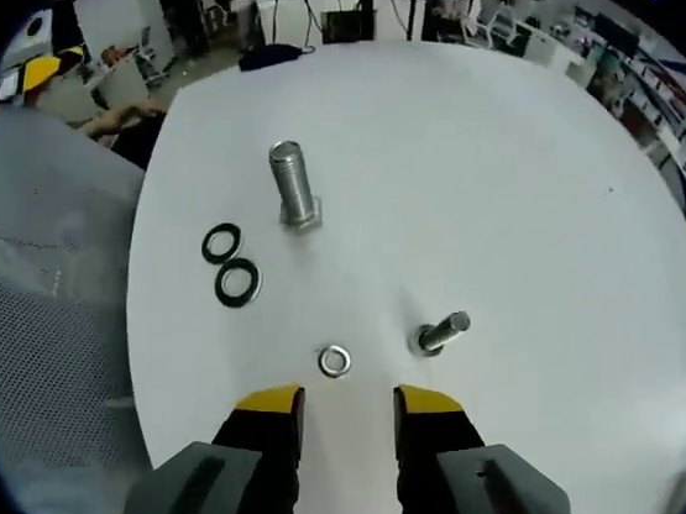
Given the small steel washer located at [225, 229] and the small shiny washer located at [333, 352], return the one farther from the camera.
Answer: the small steel washer
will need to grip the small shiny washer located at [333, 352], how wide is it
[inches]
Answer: around 0.7 inches
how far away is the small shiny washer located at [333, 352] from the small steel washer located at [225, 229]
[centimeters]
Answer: around 12.4 centimeters
